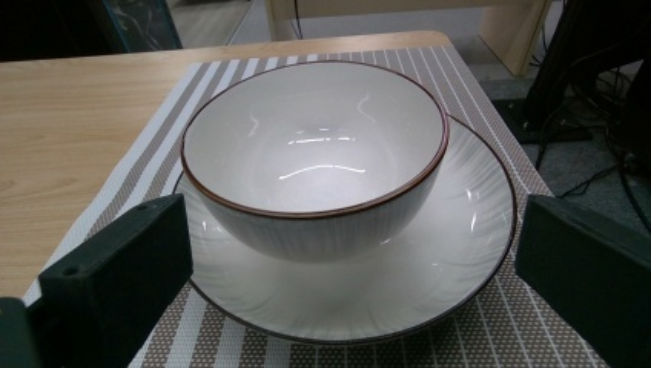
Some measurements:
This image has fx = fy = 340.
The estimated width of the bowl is 0.103 m.
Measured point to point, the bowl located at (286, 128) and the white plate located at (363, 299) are 0.106 m apart.
